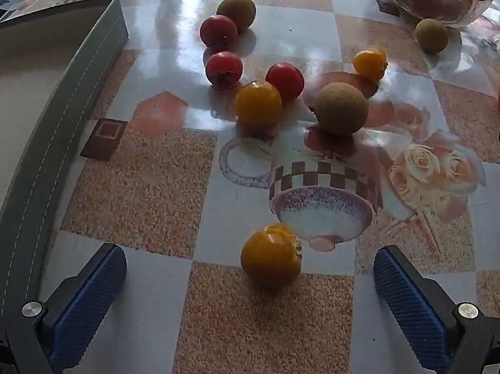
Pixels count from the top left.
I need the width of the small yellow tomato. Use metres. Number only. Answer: 0.021
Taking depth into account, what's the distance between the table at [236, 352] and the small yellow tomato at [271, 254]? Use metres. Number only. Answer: 0.042
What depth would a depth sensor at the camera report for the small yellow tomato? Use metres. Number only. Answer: 0.094
